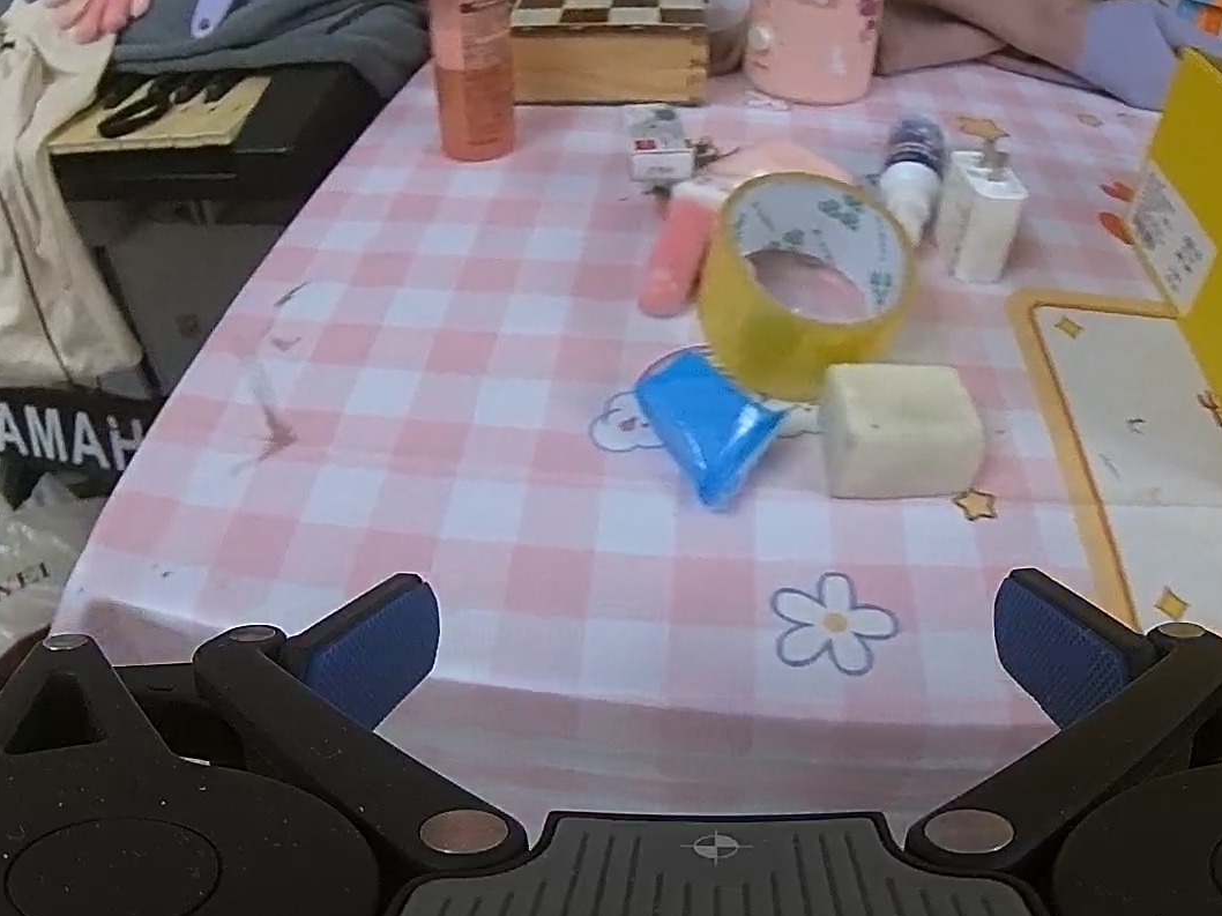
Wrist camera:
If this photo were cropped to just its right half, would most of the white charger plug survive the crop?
yes
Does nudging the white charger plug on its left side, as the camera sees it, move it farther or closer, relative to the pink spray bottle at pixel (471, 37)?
farther
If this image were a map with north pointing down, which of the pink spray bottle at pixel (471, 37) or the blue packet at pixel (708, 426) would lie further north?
the blue packet
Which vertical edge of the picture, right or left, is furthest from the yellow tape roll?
left
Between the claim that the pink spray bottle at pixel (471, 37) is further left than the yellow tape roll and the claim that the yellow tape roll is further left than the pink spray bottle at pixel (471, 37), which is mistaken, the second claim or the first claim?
the second claim
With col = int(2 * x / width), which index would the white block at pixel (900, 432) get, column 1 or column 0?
column 1
